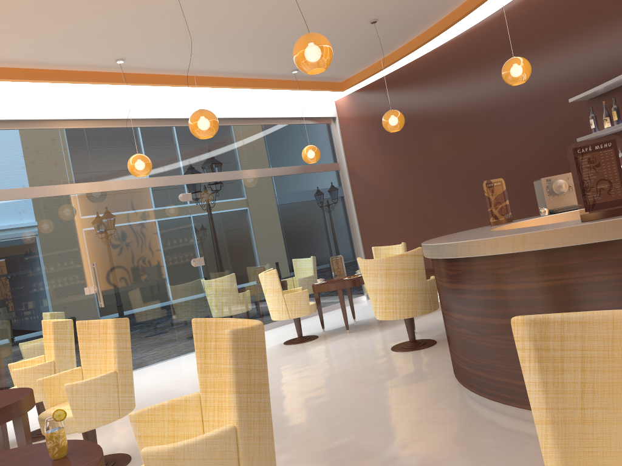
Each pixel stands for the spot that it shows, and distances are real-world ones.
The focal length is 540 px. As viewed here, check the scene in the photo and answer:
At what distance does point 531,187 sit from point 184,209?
4.92 metres

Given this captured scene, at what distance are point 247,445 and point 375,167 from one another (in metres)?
8.00

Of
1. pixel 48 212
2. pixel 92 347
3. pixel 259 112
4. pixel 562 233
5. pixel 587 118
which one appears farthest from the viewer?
pixel 259 112

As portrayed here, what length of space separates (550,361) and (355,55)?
309 inches

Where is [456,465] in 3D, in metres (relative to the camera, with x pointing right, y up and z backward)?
(0.75, -1.20, -2.76)

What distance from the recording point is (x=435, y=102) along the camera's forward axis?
8.33 metres

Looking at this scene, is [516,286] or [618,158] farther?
[516,286]

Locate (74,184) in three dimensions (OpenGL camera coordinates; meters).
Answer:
(-3.16, 0.65, -7.19)

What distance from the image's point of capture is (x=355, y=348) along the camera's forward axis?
6.05m

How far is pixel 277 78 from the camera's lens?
28.9ft

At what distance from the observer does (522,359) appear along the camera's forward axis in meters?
1.20

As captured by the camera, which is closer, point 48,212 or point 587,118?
point 587,118

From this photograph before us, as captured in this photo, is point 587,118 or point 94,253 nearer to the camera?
point 587,118

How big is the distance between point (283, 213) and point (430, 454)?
21.5 ft

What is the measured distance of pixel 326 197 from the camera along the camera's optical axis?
986cm

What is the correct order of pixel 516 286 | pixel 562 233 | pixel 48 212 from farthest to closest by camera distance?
pixel 48 212 > pixel 516 286 > pixel 562 233

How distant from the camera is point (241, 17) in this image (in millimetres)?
6295

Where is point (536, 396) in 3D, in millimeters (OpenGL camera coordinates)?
(490, -356, -1173)

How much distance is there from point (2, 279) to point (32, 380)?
2.39 metres

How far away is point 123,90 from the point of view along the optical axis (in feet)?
24.9

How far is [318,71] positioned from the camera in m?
4.07

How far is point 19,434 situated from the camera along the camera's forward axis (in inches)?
126

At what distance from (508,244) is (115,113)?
6.25m
